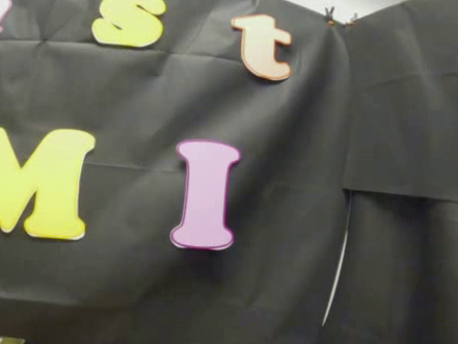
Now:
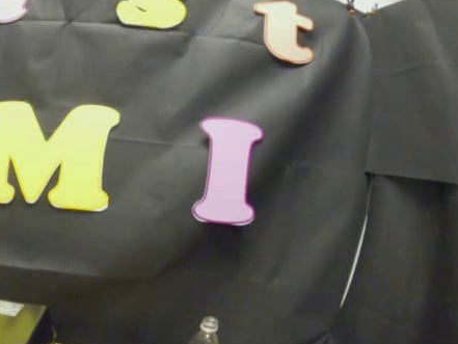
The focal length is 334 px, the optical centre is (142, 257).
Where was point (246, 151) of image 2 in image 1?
[223, 173]
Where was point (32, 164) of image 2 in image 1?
[7, 192]
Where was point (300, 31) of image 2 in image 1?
[278, 46]
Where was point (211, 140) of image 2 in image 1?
[188, 164]
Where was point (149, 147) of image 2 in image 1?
[124, 172]
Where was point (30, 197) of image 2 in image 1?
[6, 226]
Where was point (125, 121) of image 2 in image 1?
[100, 145]
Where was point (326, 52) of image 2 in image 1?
[304, 66]
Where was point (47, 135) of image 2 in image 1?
[21, 161]
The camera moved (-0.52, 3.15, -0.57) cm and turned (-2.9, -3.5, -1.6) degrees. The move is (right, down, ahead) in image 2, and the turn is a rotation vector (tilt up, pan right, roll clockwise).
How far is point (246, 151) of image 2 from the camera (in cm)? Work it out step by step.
In image 1: (223, 173)
Lens distortion: too large to triangulate
Estimated depth ≈ 74.1 cm
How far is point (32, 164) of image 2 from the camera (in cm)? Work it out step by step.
In image 1: (7, 192)
Lens distortion: too large to triangulate
Estimated depth ≈ 73.3 cm
